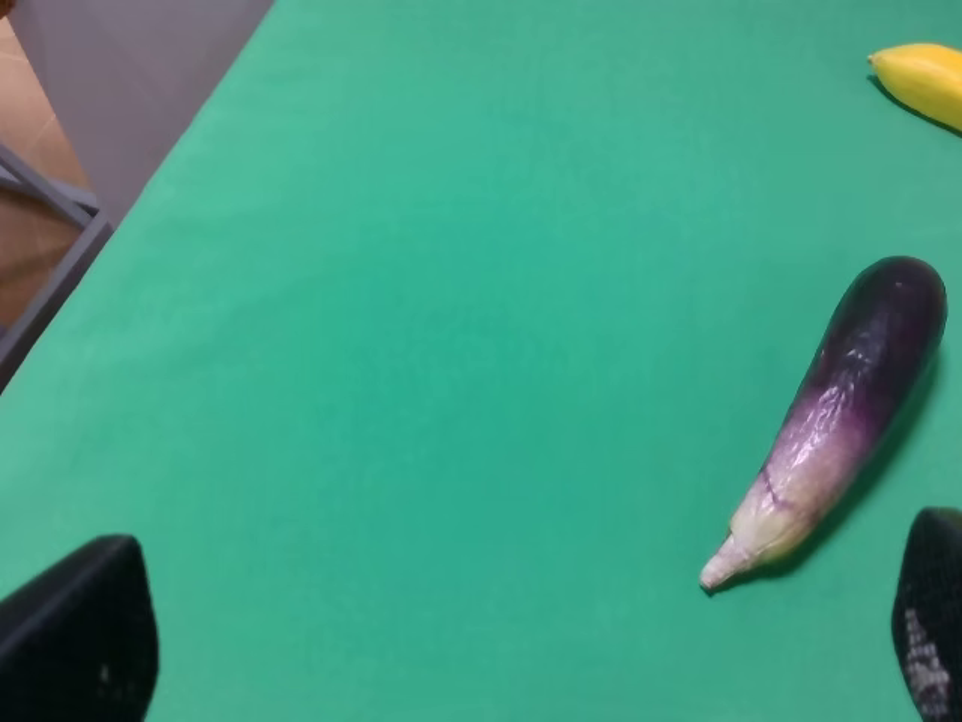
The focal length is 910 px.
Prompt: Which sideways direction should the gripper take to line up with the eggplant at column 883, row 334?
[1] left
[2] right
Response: [2] right

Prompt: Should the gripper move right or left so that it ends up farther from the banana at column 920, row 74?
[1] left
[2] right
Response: [1] left

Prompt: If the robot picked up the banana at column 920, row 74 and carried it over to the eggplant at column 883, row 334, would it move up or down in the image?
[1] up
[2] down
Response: [2] down

